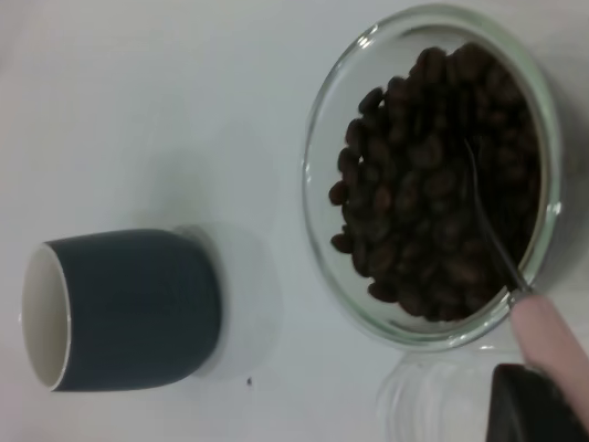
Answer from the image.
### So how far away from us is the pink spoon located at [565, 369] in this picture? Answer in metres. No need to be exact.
0.12

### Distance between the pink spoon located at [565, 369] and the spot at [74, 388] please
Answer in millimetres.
286

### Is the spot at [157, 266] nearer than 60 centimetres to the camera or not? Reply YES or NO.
YES.

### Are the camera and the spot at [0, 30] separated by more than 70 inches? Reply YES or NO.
NO.

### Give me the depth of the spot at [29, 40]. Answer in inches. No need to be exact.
26

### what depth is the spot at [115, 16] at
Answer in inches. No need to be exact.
20

